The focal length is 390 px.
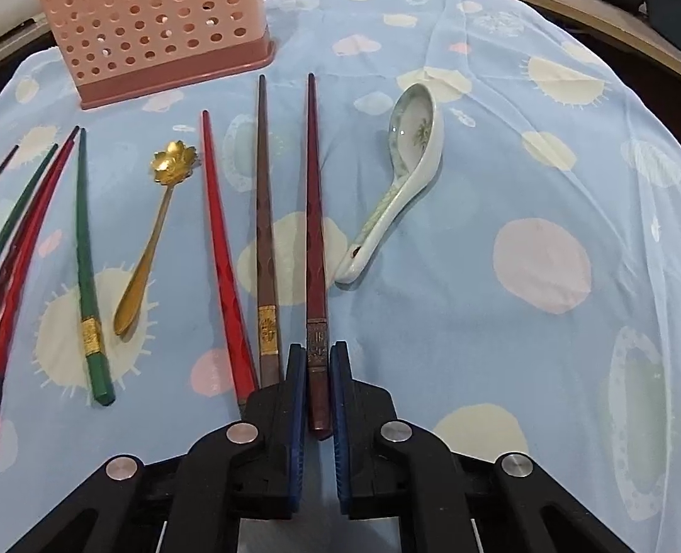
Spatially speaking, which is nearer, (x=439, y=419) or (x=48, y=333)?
(x=439, y=419)

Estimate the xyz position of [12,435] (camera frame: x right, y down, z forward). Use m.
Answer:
(-0.135, 0.069, 0.109)

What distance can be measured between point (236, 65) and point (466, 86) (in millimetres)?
177

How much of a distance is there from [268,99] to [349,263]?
15.2 cm

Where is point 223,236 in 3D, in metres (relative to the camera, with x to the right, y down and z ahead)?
(-0.052, -0.018, 0.168)

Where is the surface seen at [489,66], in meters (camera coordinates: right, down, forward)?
(0.115, -0.156, 0.248)

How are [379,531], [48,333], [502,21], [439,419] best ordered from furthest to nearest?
[502,21] > [48,333] > [439,419] > [379,531]

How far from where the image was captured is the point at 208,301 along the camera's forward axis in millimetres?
151

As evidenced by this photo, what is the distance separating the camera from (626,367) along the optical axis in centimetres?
11.6

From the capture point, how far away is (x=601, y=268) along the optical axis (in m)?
0.143

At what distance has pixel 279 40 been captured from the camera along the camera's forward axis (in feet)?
1.004

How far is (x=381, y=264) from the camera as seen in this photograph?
0.509ft

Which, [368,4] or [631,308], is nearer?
[631,308]

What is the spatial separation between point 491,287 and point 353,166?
9.2 centimetres

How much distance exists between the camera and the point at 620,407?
10.8 cm

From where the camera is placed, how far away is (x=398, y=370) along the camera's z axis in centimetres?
12.8

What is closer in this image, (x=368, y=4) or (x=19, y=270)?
(x=19, y=270)

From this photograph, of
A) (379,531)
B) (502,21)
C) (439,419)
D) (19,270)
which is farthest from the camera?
(502,21)

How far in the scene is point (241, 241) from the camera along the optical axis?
16.8 centimetres

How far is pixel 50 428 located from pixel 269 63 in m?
0.290

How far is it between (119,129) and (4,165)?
133mm

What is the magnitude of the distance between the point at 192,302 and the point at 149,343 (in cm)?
2.5

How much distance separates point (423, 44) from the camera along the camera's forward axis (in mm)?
279
